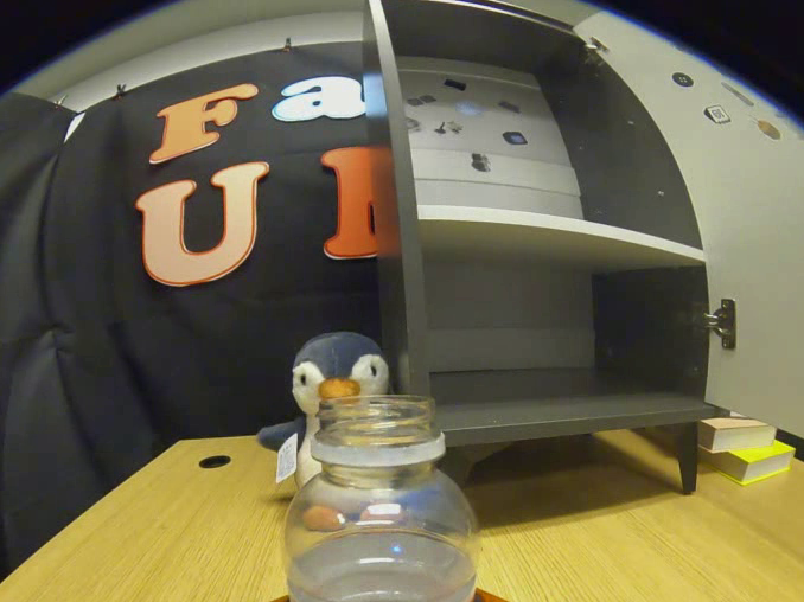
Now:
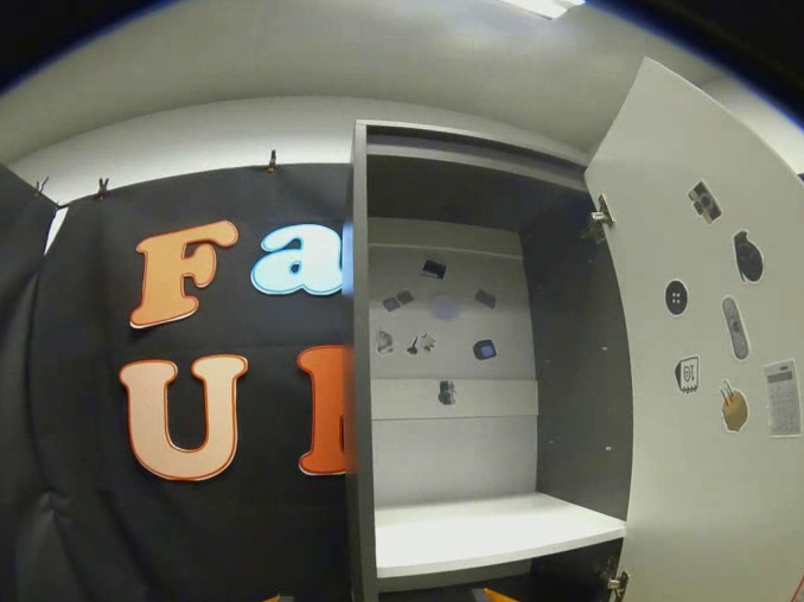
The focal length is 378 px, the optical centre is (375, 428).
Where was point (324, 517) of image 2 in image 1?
[353, 306]
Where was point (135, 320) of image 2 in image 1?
[154, 158]
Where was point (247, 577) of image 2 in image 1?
[265, 390]
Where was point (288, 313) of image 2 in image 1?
[310, 133]
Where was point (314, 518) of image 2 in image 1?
[342, 308]
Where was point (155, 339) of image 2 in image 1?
[174, 168]
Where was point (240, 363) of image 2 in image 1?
[261, 166]
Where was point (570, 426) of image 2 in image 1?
[616, 193]
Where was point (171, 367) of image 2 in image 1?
[189, 184]
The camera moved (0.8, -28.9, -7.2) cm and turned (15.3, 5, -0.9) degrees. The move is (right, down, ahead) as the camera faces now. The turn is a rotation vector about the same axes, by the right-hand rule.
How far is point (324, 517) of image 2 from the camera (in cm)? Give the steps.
Match in image 1: (353, 306)
Lens distortion: too large to triangulate
Depth ≈ 82.1 cm
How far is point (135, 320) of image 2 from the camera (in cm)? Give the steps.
Match in image 1: (154, 158)
Lens distortion: too large to triangulate
Depth ≈ 77.2 cm
